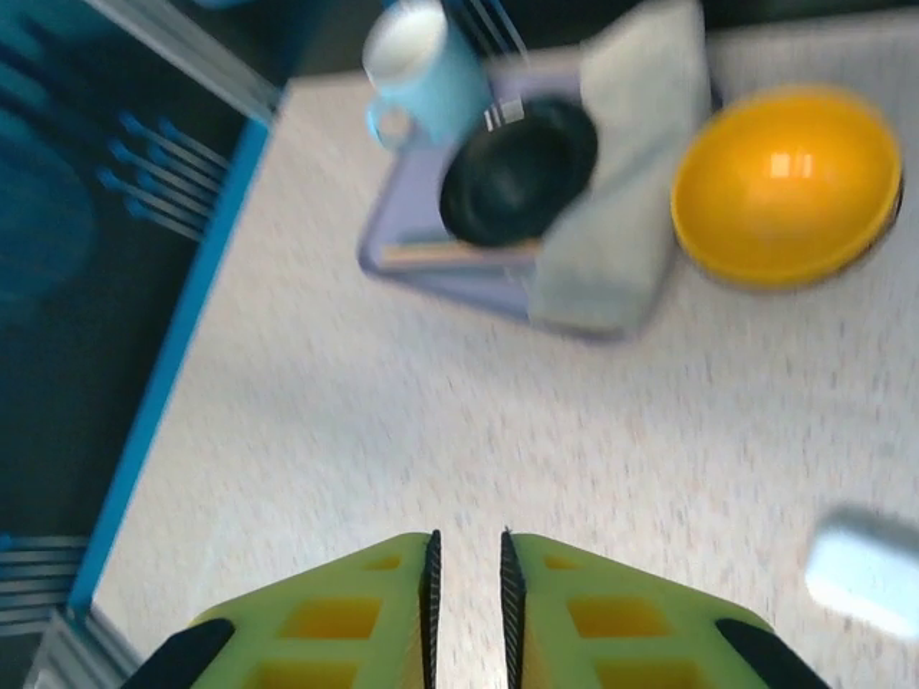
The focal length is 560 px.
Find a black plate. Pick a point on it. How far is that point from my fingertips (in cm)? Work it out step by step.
Where the fingertips would meet: pixel (469, 559), depth ~ 9.3 cm
Black plate: pixel (514, 175), depth ~ 48.5 cm
Forward = object depth - fingertip depth = 48.5 - 9.3 = 39.2 cm
Right of the fingertips ~ 4.5 cm
Down from the fingertips ~ -18.5 cm
Distance = sqrt(forward**2 + right**2 + down**2) = sqrt(39.2**2 + 4.5**2 + (-18.5)**2) = 43.6 cm
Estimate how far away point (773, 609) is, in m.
0.322
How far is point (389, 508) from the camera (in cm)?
48.2
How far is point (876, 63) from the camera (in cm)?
37.1
